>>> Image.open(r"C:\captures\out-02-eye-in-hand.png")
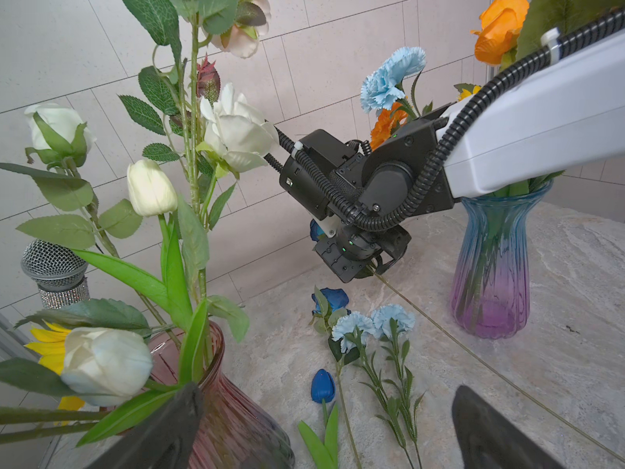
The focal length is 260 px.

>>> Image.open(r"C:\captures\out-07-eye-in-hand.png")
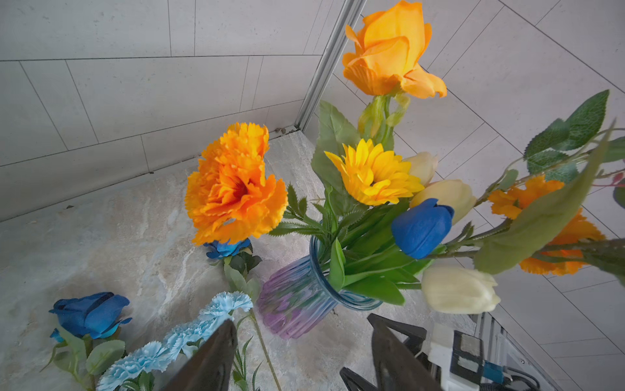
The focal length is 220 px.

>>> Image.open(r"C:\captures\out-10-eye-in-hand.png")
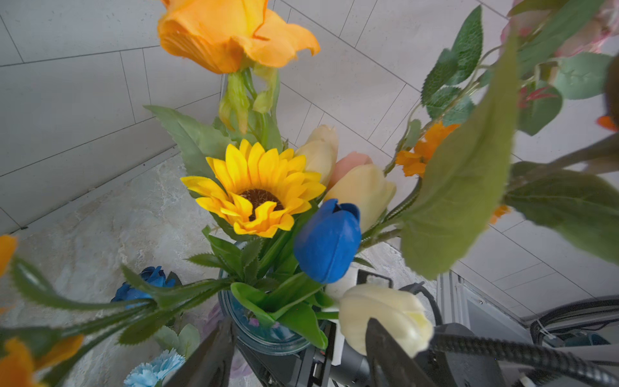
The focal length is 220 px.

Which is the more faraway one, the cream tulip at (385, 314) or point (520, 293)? Point (520, 293) is further away.
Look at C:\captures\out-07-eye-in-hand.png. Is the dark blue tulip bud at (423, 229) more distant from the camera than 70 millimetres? Yes.
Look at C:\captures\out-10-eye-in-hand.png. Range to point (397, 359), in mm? Estimated at 67 millimetres.
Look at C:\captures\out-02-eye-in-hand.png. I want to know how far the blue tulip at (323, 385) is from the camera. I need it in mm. It's roughly 369 millimetres from the lens.
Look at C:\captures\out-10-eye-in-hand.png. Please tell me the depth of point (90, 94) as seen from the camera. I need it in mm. Close to 307 millimetres.
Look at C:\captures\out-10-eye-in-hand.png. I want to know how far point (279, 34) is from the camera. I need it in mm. 101 millimetres from the camera.
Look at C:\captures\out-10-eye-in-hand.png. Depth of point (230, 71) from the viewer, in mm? 109 millimetres from the camera.
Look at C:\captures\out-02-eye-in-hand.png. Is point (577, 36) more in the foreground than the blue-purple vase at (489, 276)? Yes.
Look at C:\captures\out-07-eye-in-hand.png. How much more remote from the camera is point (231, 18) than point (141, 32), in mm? Point (231, 18) is 57 millimetres farther back.
